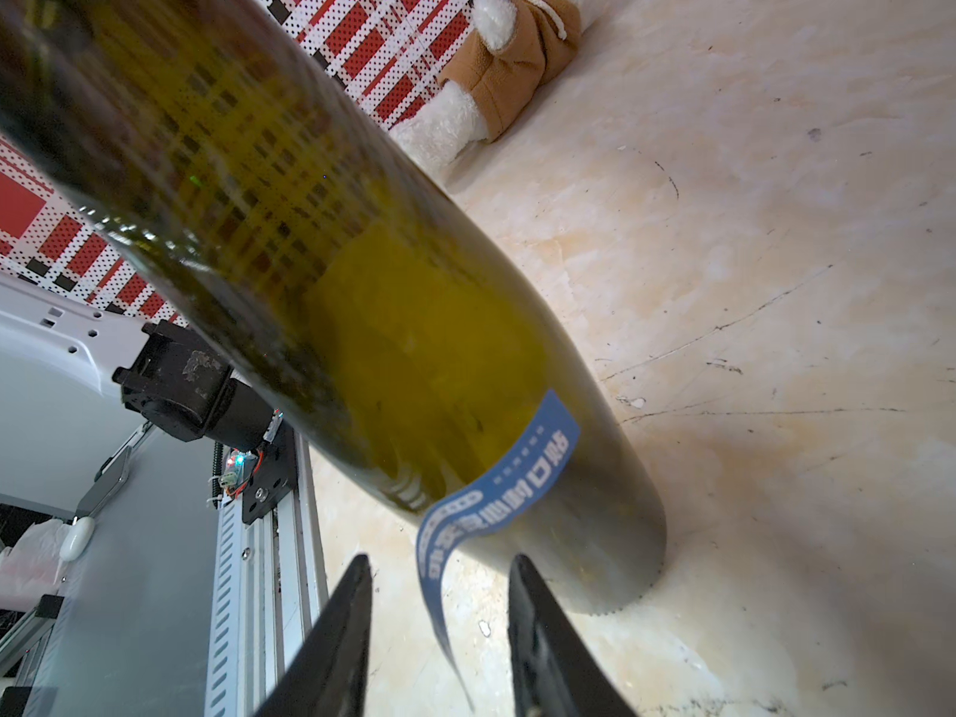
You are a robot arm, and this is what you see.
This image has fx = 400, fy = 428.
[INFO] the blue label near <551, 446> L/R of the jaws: right
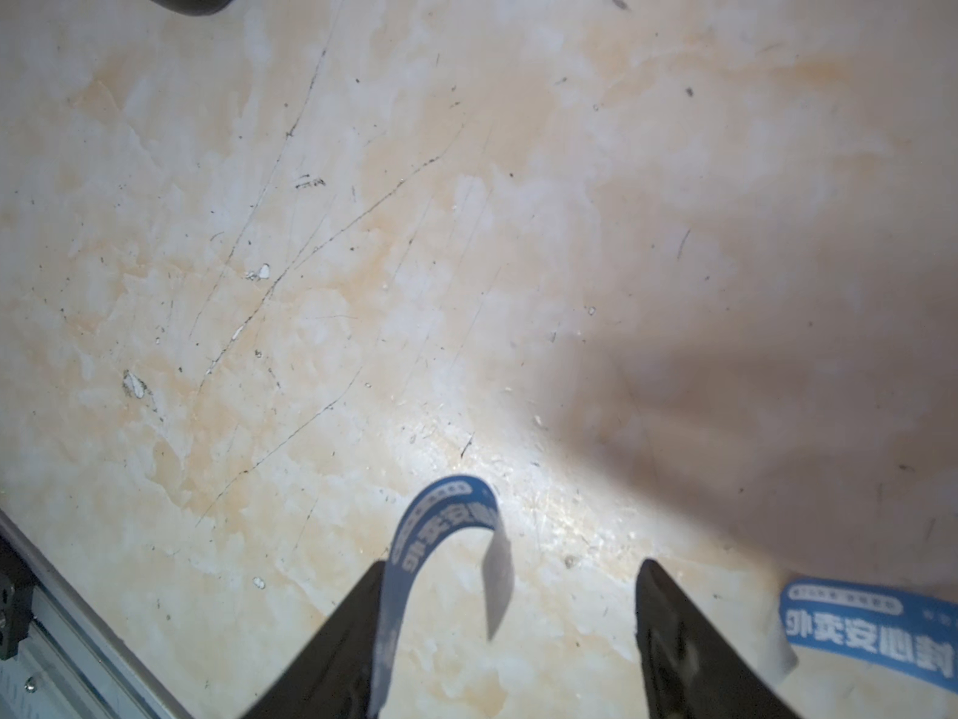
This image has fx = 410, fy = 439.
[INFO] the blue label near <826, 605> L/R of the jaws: right
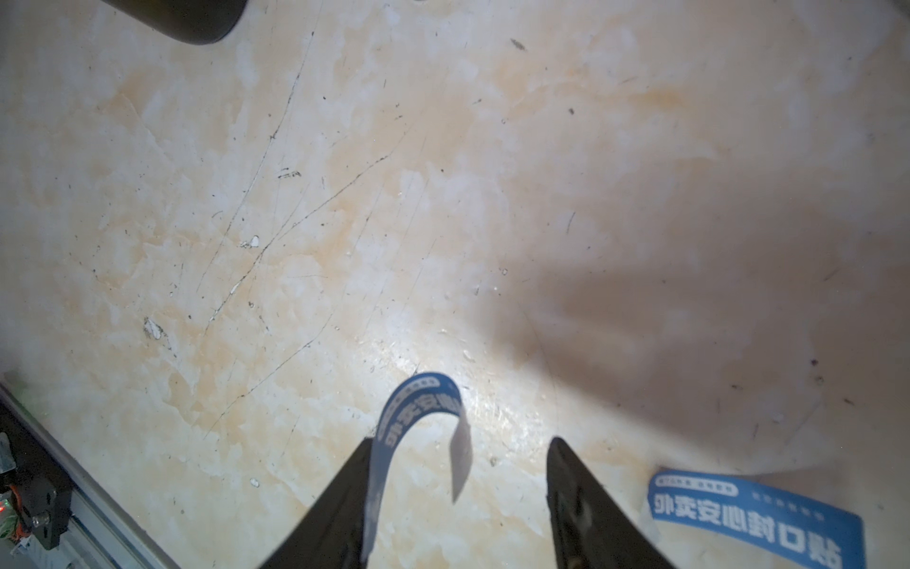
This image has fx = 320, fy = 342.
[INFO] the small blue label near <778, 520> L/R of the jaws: right
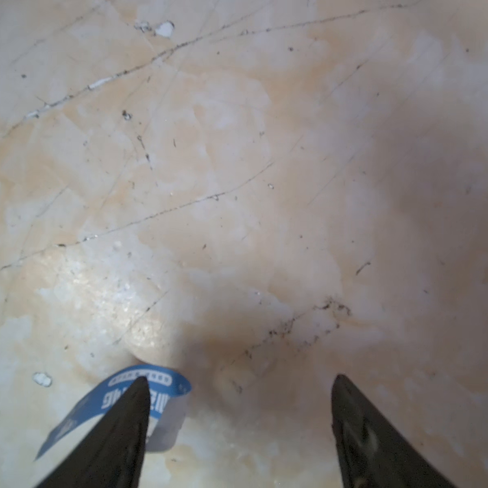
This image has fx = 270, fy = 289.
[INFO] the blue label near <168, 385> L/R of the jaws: left
